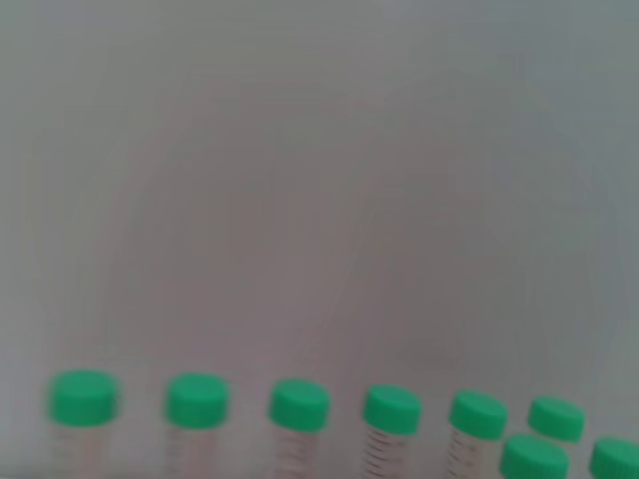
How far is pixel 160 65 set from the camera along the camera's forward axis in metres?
0.270

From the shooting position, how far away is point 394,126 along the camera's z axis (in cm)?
28.8

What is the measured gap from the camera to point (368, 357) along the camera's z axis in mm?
316

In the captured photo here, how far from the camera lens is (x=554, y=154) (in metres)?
0.297

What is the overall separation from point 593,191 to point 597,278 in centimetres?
4.7

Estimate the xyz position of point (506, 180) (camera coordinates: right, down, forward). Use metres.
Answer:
(0.095, -0.030, 0.299)

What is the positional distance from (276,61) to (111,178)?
0.092 meters

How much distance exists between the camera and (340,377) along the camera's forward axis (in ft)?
1.040

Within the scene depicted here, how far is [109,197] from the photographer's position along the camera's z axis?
28.2 centimetres

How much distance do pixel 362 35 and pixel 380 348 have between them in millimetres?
155

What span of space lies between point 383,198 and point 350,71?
0.203 feet

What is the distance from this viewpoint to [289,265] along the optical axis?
0.984 ft

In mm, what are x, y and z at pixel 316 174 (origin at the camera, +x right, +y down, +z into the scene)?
(2, -33, 290)

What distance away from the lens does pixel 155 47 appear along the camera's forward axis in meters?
0.267

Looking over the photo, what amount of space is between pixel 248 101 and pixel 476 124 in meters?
0.108

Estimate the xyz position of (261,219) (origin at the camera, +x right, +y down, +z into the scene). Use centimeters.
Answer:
(-2.5, -1.1, 29.2)

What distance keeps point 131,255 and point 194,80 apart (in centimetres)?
8.7

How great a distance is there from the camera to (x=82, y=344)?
0.979ft
